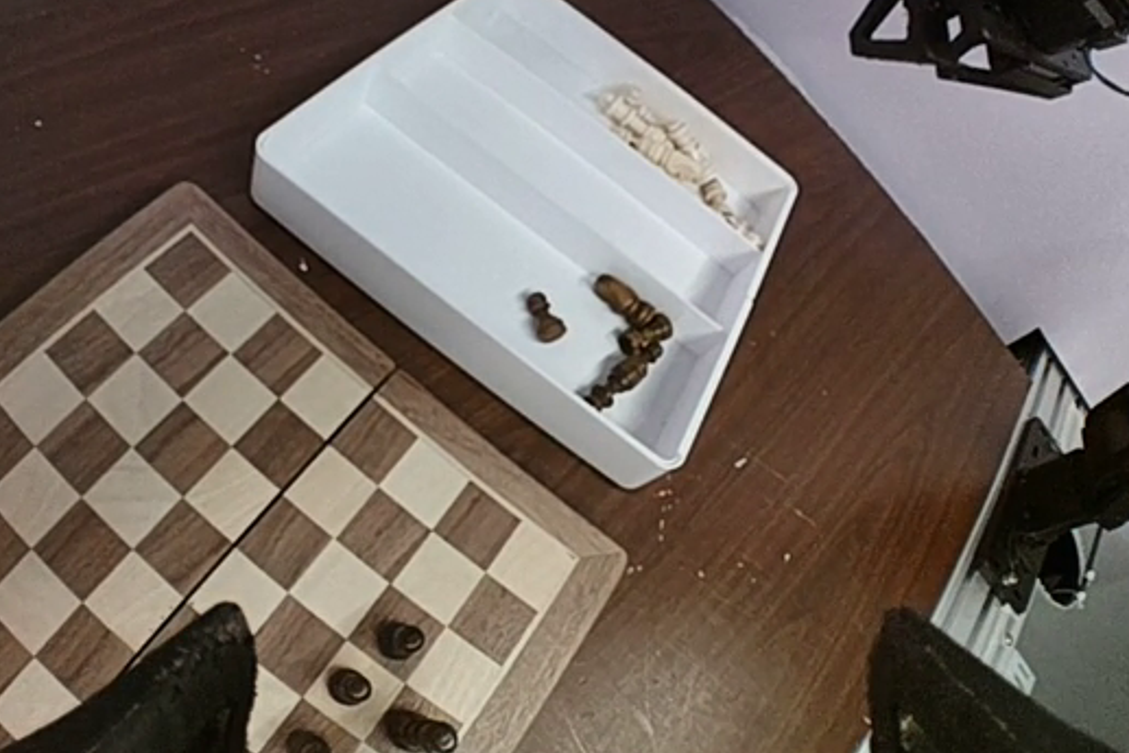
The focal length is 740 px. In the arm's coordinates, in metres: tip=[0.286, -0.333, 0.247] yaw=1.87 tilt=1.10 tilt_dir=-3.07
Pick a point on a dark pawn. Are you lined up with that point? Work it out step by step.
Dark pawn: at (413, 734)
Spot straight below the gripper: (352, 694)
Offset right in the picture ≈ 0.023 m
Offset up in the picture ≈ -0.013 m
Picture right, in the arm's axes = (cos(yaw), sin(yaw)) = (cos(1.87), sin(1.87)) = (-0.295, 0.956)
Picture up, in the arm's axes = (-sin(yaw), cos(yaw)) = (-0.956, -0.295)
Move = offset right × picture right + offset up × picture up = 0.023 × (-0.295, 0.956) + (-0.013) × (-0.956, -0.295) = (0.006, 0.026) m
New position = tip + move = (0.286, -0.333) + (0.006, 0.026) = (0.292, -0.307) m
Length of the move = √(0.006² + 0.026²) = 0.027 m
Lined up (within 0.02 m)? 0.027 ≥ 0.02, so no
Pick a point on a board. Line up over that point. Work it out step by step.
Board: at (171, 441)
Spot straight below the gripper: (352, 694)
Offset right in the picture ≈ -0.086 m
Offset up in the picture ≈ 0.089 m
Picture right, in the arm's axes = (cos(yaw), sin(yaw)) = (cos(1.87), sin(1.87)) = (-0.295, 0.956)
Picture up, in the arm's axes = (-sin(yaw), cos(yaw)) = (-0.956, -0.295)
Move = offset right × picture right + offset up × picture up = -0.086 × (-0.295, 0.956) + 0.089 × (-0.956, -0.295) = (-0.060, -0.108) m
New position = tip + move = (0.286, -0.333) + (-0.060, -0.108) = (0.226, -0.441) m
Length of the move = √((-0.060)² + (-0.108)²) = 0.124 m
Lined up before moving (within 0.02 m)? 0.124 ≥ 0.02, so no
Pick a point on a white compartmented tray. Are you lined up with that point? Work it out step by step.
White compartmented tray: at (457, 173)
Spot straight below the gripper: (352, 694)
Offset right in the picture ≈ 0.026 m
Offset up in the picture ≈ 0.295 m
Picture right, in the arm's axes = (cos(yaw), sin(yaw)) = (cos(1.87), sin(1.87)) = (-0.295, 0.956)
Picture up, in the arm's axes = (-sin(yaw), cos(yaw)) = (-0.956, -0.295)
Move = offset right × picture right + offset up × picture up = 0.026 × (-0.295, 0.956) + 0.295 × (-0.956, -0.295) = (-0.290, -0.062) m
New position = tip + move = (0.286, -0.333) + (-0.290, -0.062) = (-0.004, -0.395) m
Length of the move = √((-0.290)² + (-0.062)²) = 0.297 m
Lined up (within 0.02 m)? 0.297 ≥ 0.02, so no
